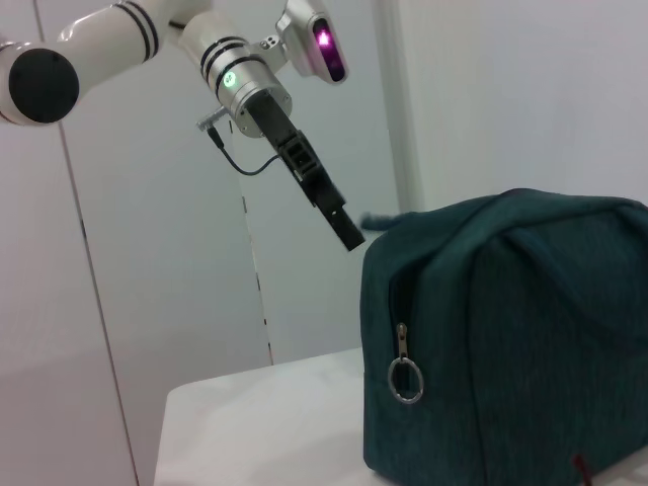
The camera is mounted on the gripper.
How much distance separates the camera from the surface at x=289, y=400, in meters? 0.675 m
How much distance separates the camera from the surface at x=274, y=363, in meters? 1.662 m
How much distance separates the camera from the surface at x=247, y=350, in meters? 1.647 m
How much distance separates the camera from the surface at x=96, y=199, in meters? 1.549 m
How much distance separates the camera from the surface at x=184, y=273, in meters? 1.599 m
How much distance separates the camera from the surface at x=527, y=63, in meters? 0.858 m
